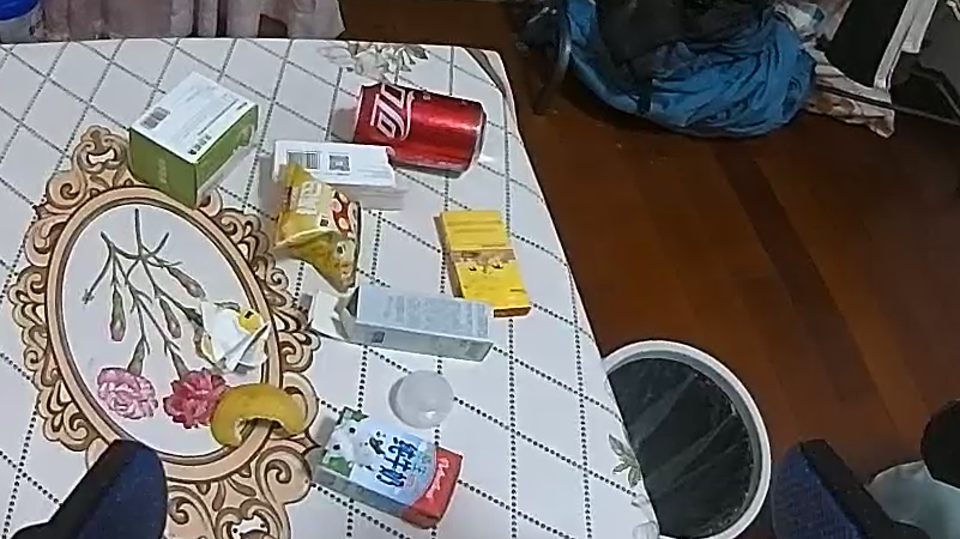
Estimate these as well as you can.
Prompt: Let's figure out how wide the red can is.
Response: 6.8 centimetres

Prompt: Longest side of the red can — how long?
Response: 11.0 centimetres

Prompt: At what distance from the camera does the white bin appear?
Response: 87.1 centimetres

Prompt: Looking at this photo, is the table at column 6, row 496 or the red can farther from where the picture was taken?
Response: the red can

